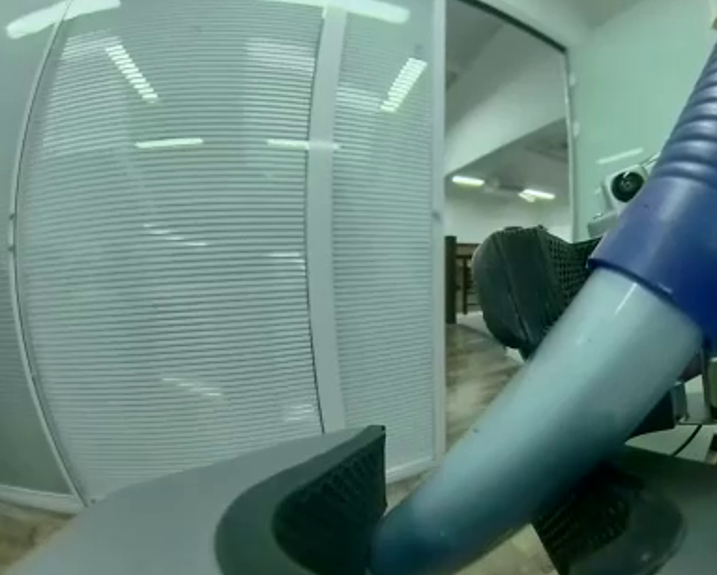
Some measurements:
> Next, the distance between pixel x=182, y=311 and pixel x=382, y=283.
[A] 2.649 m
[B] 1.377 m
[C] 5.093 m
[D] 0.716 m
D
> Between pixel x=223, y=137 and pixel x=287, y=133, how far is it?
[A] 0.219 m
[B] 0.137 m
A
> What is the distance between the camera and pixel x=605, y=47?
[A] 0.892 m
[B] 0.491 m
A
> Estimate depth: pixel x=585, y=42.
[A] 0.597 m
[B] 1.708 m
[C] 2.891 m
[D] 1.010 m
D
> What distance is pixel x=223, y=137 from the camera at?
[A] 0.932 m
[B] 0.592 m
A
